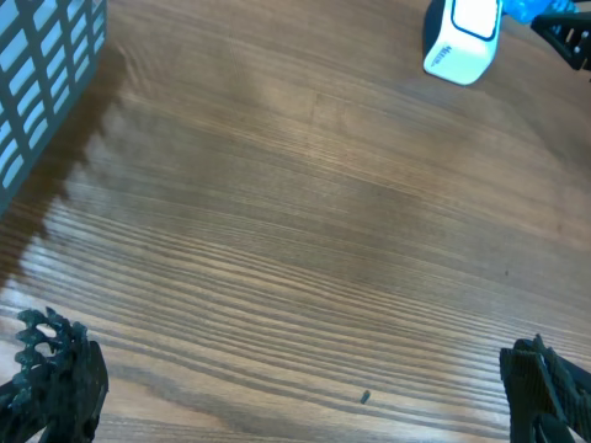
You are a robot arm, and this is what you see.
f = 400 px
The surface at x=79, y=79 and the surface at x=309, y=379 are 33 centimeters apart.
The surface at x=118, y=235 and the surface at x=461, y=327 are 35 centimeters apart.
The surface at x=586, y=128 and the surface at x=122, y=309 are 72 centimeters apart.
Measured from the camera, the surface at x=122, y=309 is 33 centimeters away.
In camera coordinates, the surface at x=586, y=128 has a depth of 63 centimeters.
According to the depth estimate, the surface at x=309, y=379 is 35 centimeters from the camera.
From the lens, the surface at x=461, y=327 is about 42 centimeters away.
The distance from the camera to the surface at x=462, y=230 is 47 centimeters.
